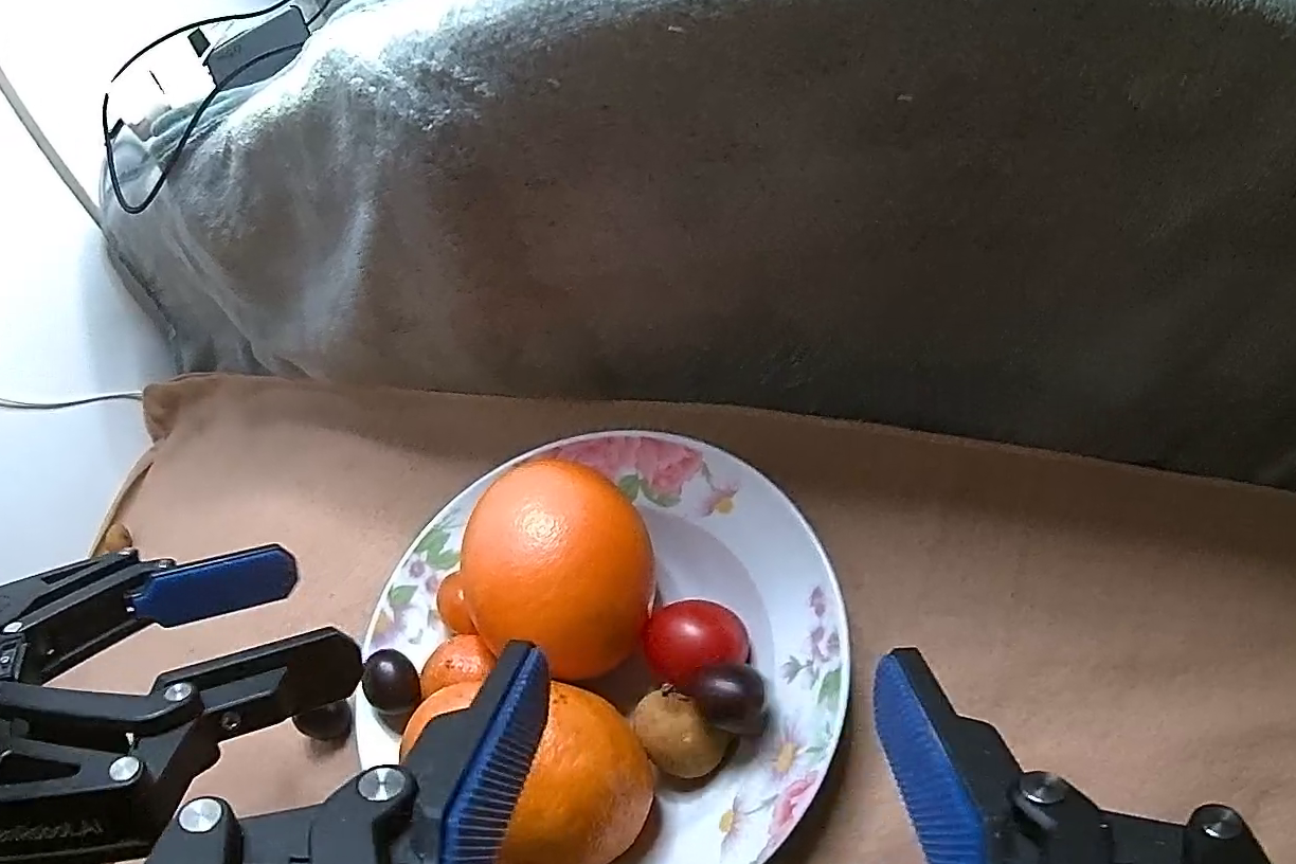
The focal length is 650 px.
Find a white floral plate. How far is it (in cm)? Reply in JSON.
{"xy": [734, 541], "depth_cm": 22.0}
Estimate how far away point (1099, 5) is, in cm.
8.7
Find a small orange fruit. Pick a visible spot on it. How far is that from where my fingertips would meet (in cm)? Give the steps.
Where the fingertips would meet: at (712, 671), depth ≈ 12.9 cm
Small orange fruit: at (557, 560), depth ≈ 18.5 cm
Forward = object depth - fingertip depth = 18.5 - 12.9 = 5.6 cm
Right of the fingertips ≈ -4.4 cm
Down from the fingertips ≈ -1.6 cm
Straight-line distance = √(forward² + right² + down²) = √(5.6² + (-4.4)² + (-1.6)²) = 7.3 cm
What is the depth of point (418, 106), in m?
0.16
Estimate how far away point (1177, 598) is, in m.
0.18
